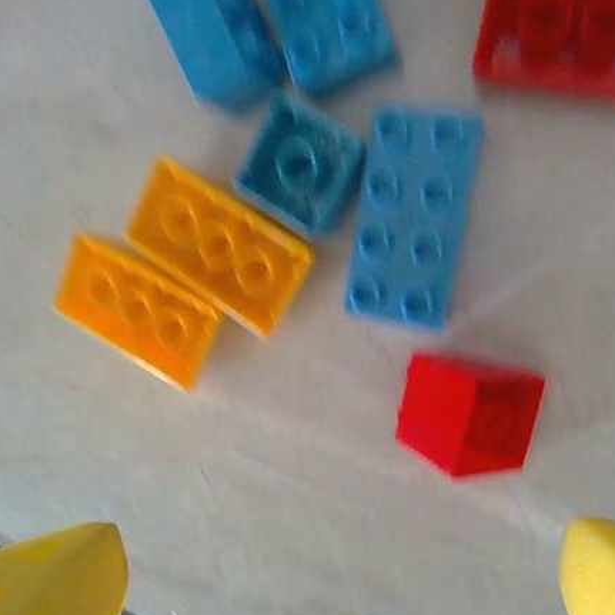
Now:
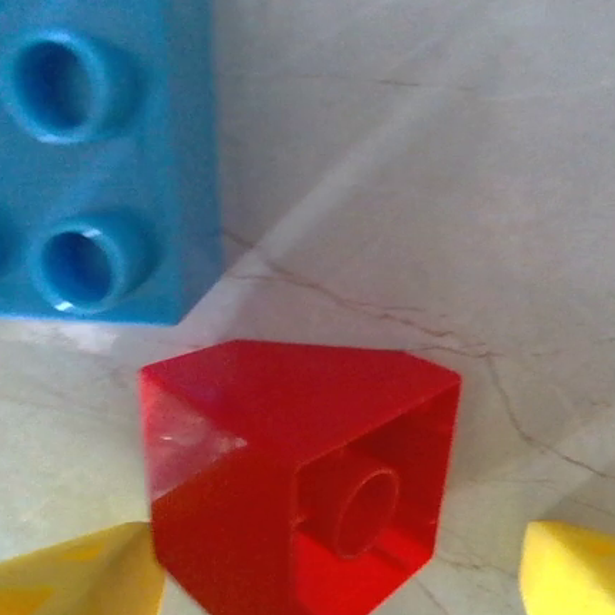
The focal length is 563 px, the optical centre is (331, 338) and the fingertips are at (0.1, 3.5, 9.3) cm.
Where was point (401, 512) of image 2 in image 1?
[511, 433]
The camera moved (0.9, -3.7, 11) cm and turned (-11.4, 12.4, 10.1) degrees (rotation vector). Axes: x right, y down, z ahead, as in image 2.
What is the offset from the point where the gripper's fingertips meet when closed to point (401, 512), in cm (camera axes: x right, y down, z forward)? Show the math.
Match in image 1: (511, 433)
Lens distortion: small
With the camera's turn undone = (511, 433) rotated by (11.4, -12.4, -10.1) degrees = (386, 298)
Disparity in y = 298 - 512 = -214 px
Pixels from centre = 298 - 338 = -40 px
Depth = (focal length · move down - pixels from centre · move ahead) / disparity = (563 · (-3.7) - (-40) · 11) / (-214) = (-2083.1 - (-440)) / (-214) = -1643.1 / (-214) = 7.7 cm
Right of the camera = (x - centre x) · depth / focal length = (401 - 331) · 7.7 / 563 = 1.0 cm
Down from the camera = (y - centre y) · depth / focal length = (512 - 338) · 7.7 / 563 = 2.4 cm
Offset = (right, down, depth) - fingertips = (1.0, 2.4, 7.7) - (0.1, 3.5, 9.3) = (0.9, -1.1, -1.6) cm
Between the fingers? maybe
